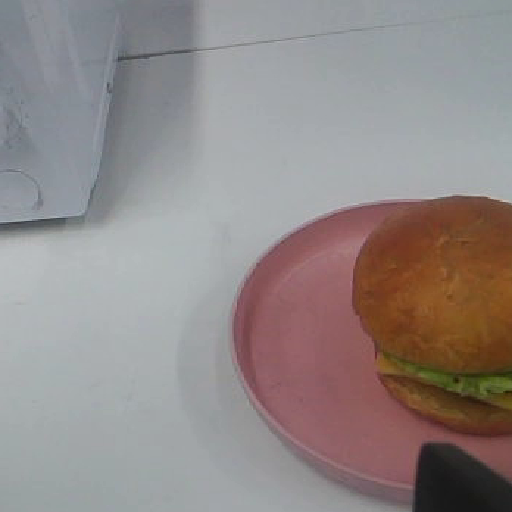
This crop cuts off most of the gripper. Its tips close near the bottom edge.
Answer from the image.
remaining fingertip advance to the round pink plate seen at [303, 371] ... 28.3 centimeters
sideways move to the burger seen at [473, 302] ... 13.3 centimeters to the right
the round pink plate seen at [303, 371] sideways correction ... 7.4 centimeters to the right
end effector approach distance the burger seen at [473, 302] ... 20.8 centimeters
